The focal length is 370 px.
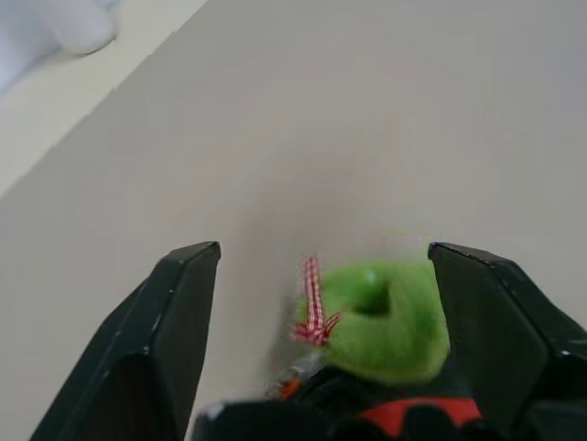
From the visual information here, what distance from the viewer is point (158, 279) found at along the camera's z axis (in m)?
0.072

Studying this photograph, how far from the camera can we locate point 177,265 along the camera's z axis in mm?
76

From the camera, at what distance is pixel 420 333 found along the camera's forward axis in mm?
108

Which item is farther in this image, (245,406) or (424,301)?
(424,301)

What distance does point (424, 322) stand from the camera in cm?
11.0

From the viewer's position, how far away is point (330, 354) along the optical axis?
123 mm

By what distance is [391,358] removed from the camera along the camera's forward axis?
0.357 feet

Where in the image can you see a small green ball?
(386, 321)

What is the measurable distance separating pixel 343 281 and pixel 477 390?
0.064 m

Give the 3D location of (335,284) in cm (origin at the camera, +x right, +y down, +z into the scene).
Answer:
(1.5, 2.3, 13.5)

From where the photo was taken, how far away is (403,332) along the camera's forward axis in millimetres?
111

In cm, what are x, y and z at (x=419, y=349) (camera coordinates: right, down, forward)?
(3.6, 3.7, 10.6)

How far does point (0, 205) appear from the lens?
0.955 feet

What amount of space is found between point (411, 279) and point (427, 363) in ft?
0.087

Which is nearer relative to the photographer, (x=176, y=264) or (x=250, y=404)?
(x=250, y=404)

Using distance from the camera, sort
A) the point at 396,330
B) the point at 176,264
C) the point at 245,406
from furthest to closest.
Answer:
the point at 396,330 → the point at 176,264 → the point at 245,406

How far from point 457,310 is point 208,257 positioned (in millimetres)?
61
